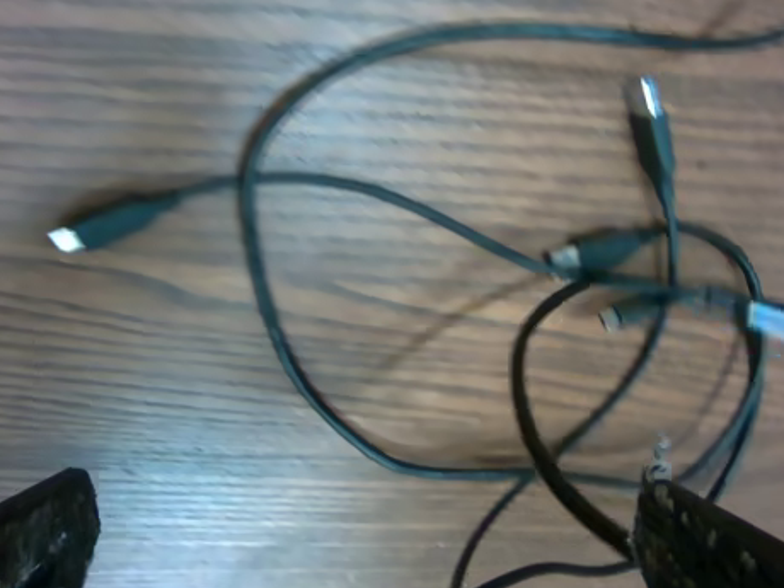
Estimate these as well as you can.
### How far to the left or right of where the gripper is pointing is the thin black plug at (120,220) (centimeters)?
Approximately 8 centimeters to the left.

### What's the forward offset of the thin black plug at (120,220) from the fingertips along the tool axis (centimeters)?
Approximately 10 centimeters.

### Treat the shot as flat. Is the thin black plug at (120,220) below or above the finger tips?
The thin black plug at (120,220) appears above the finger tips in the shot.

